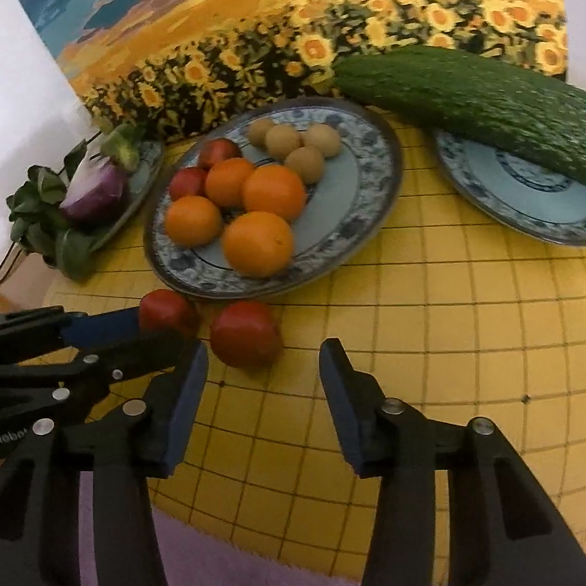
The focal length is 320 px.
Q: Suppose a lens blur is added that grows stronger with distance from the camera. Which of the orange seen at (258,243) or the painting seen at (176,26) would be less blurred?
A: the painting
B: the orange
A: B
Q: Turning the image 90 degrees counterclockwise, in which half would the oval plate seen at (501,193) land, top or bottom?
A: bottom
B: top
A: B
Q: Would the oval plate seen at (501,193) appear on the left or right if this photo were shown unmirrored?
A: left
B: right
A: B
